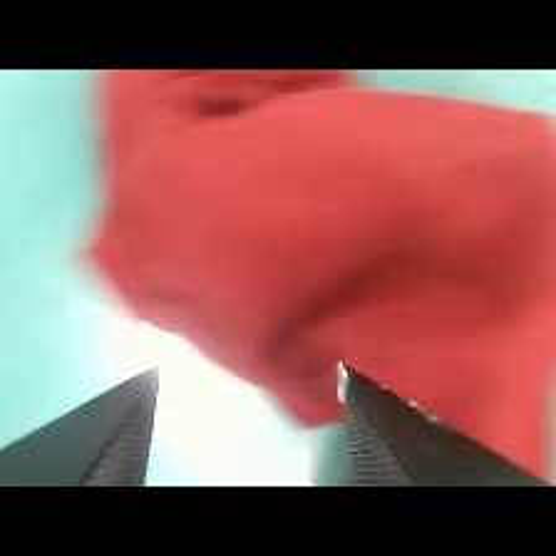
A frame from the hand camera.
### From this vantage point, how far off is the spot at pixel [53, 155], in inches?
It's roughly 13.2 in from the lens.

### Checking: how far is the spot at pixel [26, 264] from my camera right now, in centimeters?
The spot at pixel [26, 264] sits about 33.8 cm away.

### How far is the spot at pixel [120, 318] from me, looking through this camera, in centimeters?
33.6 cm or so.

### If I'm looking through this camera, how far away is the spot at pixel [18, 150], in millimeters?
Roughly 337 mm.

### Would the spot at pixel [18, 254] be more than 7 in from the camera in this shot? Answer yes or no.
Yes

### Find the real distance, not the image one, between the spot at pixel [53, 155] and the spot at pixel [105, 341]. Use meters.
About 0.109 m apart.

